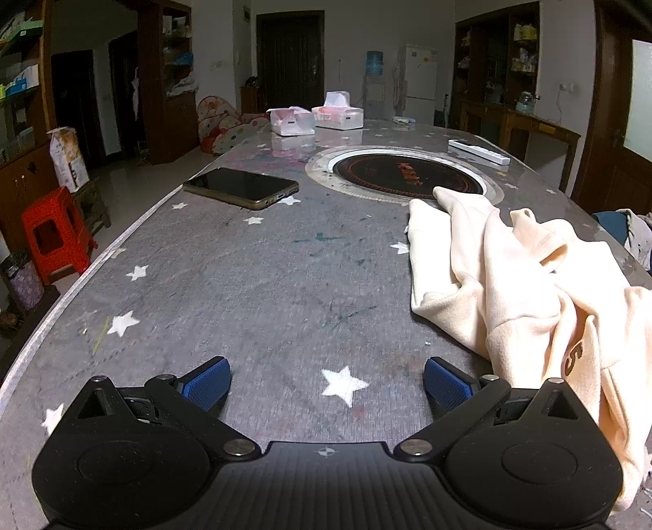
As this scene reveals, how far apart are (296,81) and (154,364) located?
4800mm

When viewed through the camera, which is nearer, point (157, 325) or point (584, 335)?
point (584, 335)

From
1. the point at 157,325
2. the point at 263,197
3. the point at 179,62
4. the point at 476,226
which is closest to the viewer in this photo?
the point at 157,325

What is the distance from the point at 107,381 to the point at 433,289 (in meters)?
0.191

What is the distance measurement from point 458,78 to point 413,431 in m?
5.060

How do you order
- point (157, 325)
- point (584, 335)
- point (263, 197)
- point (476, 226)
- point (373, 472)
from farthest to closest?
point (263, 197) → point (476, 226) → point (157, 325) → point (584, 335) → point (373, 472)

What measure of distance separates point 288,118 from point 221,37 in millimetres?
3726

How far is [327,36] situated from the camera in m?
3.344

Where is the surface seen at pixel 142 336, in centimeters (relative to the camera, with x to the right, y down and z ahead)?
(-12.1, 3.3, 17.0)

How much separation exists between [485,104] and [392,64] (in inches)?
103.58

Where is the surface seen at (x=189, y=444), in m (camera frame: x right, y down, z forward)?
(-0.031, 0.035, 0.056)

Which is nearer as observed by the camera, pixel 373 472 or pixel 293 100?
pixel 373 472

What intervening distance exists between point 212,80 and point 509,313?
4.292m

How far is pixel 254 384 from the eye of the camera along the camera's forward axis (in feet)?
0.487

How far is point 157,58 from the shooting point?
2270mm

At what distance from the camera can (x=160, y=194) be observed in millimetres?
2184

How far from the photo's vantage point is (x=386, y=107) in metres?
3.968

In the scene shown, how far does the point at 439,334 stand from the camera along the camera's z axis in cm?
17.6

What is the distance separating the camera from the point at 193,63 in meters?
2.862

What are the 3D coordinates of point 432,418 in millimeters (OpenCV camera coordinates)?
(51, 64, 132)

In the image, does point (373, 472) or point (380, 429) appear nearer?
point (373, 472)

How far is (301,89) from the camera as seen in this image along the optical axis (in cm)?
385.9

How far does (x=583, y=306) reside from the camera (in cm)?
13.8
